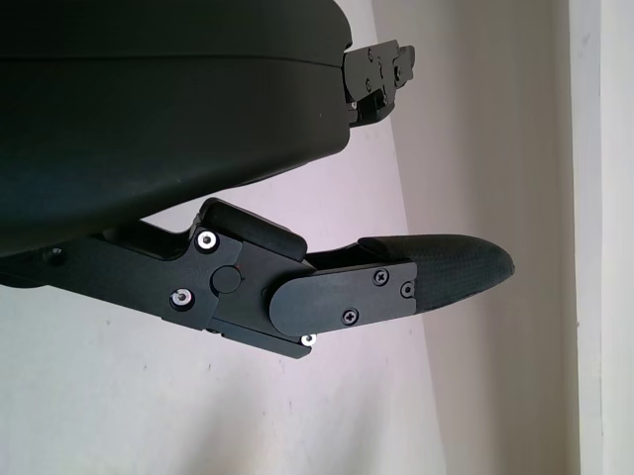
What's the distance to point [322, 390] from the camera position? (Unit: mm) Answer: I'd say 254 millimetres.
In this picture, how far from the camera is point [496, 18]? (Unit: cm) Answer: Looks like 33.3 centimetres.
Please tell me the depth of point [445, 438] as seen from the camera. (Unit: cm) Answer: It's roughly 49.6 centimetres from the lens.
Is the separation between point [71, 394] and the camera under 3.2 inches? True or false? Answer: False
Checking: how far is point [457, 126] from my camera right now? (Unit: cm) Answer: That's 37.8 centimetres.
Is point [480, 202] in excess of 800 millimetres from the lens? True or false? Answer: False
